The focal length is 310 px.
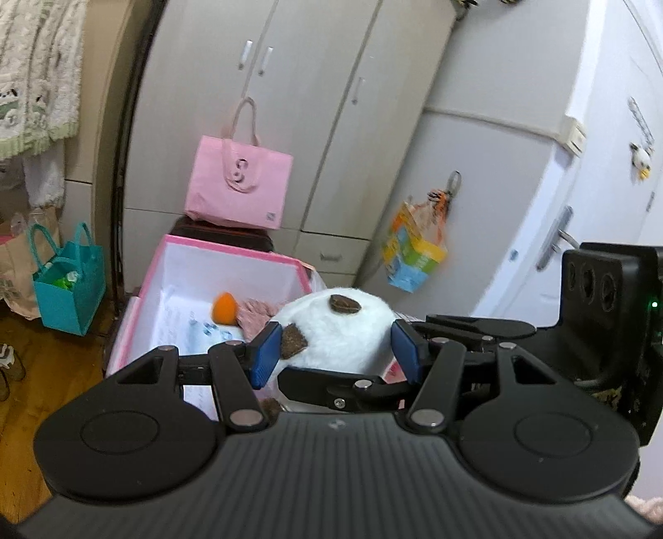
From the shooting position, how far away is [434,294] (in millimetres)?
1007

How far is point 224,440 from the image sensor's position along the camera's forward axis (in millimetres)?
53

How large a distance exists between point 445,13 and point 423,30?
0.161 metres

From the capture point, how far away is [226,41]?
2.543 ft

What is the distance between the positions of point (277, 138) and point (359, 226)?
538mm

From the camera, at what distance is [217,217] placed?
3.038ft

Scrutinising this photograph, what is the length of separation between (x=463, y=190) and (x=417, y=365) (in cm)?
98.2

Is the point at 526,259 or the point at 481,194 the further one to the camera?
the point at 481,194

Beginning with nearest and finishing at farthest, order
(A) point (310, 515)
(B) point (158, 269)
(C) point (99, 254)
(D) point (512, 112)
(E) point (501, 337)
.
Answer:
1. (A) point (310, 515)
2. (E) point (501, 337)
3. (B) point (158, 269)
4. (D) point (512, 112)
5. (C) point (99, 254)

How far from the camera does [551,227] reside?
763 millimetres

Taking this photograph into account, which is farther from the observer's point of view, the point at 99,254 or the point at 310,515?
the point at 99,254

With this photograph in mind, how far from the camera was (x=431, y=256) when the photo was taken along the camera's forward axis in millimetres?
954

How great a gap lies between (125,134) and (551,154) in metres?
1.334

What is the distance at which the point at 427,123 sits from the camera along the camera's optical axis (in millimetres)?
1194

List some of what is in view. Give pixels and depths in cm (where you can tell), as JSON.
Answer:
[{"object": "orange ball", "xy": [225, 308], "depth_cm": 41.1}, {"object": "teal bag", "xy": [68, 286]}, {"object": "open pink box", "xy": [224, 253], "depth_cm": 42.2}, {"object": "white door", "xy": [580, 207], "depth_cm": 75.6}, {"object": "pink tote bag", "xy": [238, 191], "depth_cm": 94.0}, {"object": "round white plush toy", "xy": [336, 328], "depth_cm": 14.5}]

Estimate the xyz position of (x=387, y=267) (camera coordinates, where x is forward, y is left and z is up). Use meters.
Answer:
(1.092, -0.189, -0.039)

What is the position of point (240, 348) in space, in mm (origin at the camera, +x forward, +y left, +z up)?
(108, 35, -34)

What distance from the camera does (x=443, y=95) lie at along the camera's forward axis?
1108 mm
